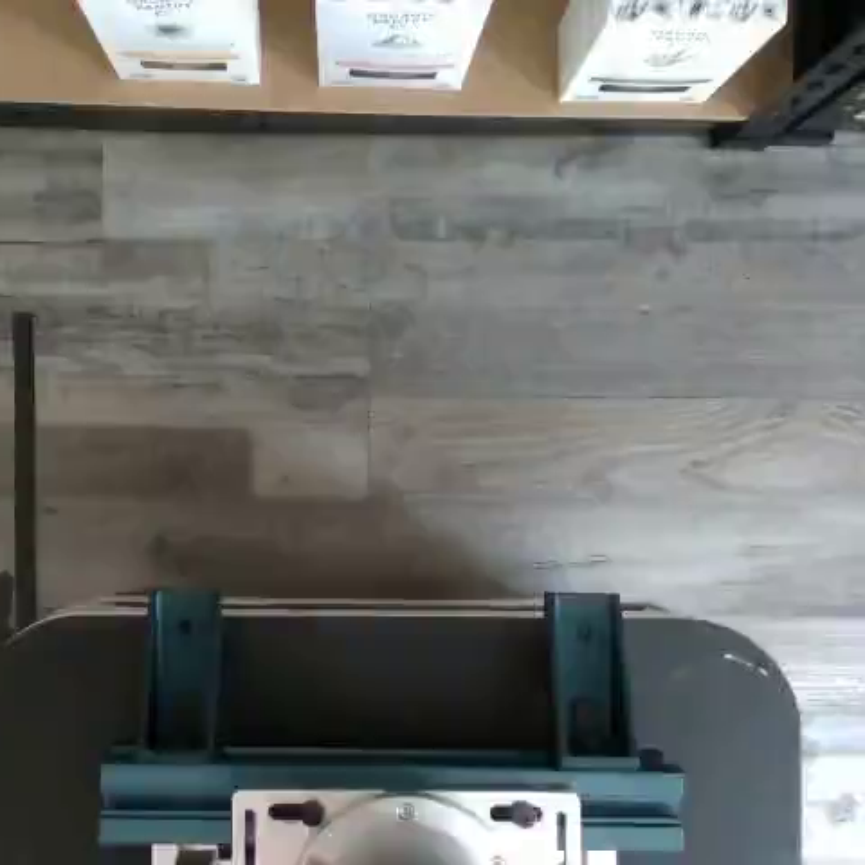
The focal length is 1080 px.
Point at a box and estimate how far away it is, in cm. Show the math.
Pixel: (626, 49)
Endpoints: (559, 51), (755, 51)
Apparent span = 755 − 559 = 196 px
True span ≈ 15.3 cm
Distance = focal length × true span ÷ apparent span = 1080 × 15.3 ÷ 196 = 84.3 cm
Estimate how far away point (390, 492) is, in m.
0.990
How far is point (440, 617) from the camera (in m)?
0.614
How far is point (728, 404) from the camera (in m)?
0.985
